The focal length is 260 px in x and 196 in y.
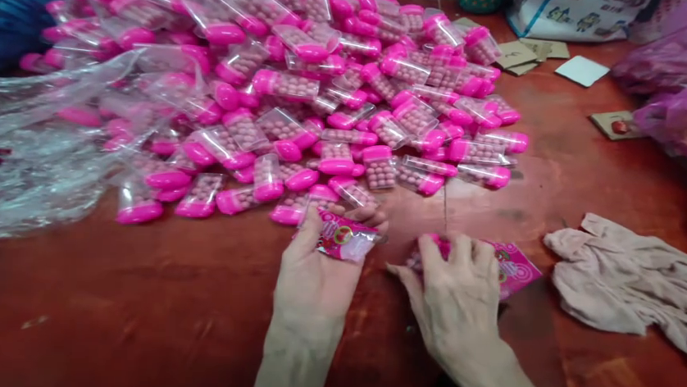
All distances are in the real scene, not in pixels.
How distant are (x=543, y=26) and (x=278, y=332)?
0.710 m

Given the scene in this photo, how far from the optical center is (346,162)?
1.008 ft

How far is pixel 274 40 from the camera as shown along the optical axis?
299 mm

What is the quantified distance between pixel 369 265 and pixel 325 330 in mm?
104

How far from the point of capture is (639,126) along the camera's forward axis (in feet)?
0.977

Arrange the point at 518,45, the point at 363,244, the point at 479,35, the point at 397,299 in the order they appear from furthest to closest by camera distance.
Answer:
1. the point at 518,45
2. the point at 479,35
3. the point at 397,299
4. the point at 363,244

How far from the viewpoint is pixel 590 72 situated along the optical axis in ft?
1.156

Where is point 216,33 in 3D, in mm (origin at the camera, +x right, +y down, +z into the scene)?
(-140, -236, 287)

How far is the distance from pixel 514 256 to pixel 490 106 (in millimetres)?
268

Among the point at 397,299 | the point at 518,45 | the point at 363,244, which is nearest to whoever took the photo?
the point at 363,244

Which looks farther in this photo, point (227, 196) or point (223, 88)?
point (227, 196)

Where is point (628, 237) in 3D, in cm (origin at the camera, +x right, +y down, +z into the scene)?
(33.5, 7.3, 25.8)

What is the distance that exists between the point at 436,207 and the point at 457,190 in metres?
0.041

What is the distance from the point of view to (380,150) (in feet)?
1.041

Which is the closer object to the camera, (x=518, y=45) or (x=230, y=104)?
(x=230, y=104)

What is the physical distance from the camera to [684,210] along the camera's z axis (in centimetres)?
27.2

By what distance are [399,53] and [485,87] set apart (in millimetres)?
145

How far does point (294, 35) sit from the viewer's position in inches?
11.26

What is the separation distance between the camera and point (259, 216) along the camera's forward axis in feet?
1.123

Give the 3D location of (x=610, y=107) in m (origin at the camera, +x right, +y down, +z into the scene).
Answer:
(0.438, -0.183, 0.330)

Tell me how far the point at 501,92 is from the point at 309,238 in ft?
1.412

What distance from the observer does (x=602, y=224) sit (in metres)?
0.272
